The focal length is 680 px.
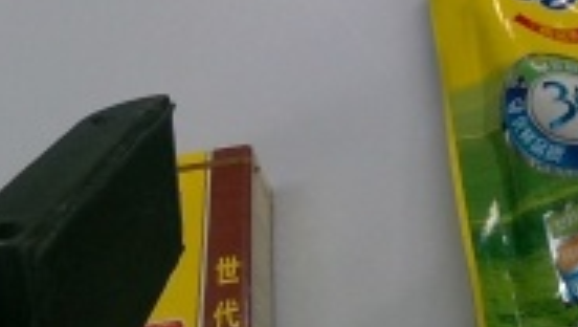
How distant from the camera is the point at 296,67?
0.731 ft

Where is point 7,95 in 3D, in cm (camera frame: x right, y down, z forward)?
(-9.5, -2.4, 24.3)

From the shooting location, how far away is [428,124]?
0.652 feet

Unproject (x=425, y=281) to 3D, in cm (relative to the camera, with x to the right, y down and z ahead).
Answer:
(3.5, 2.9, 17.3)

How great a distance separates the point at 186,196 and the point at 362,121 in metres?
0.060

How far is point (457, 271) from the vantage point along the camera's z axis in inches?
6.77

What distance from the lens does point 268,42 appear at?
0.232 m

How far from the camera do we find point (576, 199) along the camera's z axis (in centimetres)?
14.7

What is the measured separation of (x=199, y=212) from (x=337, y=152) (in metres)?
0.048

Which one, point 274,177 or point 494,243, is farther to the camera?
point 274,177

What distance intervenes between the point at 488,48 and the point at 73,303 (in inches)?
5.70

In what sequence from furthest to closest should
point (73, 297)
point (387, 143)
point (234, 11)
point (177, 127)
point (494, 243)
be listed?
point (234, 11), point (177, 127), point (387, 143), point (494, 243), point (73, 297)

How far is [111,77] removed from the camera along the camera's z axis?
9.37 inches

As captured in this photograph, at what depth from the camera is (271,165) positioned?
20.3 cm

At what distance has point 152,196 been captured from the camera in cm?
9.3

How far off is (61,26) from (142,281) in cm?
19.1

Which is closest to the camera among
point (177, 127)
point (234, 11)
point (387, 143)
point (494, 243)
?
point (494, 243)

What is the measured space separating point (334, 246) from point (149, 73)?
9.4 centimetres

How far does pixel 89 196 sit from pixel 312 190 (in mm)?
121

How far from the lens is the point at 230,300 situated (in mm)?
157

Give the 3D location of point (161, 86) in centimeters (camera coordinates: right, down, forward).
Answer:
(-4.1, -2.6, 23.1)

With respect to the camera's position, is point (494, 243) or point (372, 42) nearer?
point (494, 243)

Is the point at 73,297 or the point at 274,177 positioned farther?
the point at 274,177
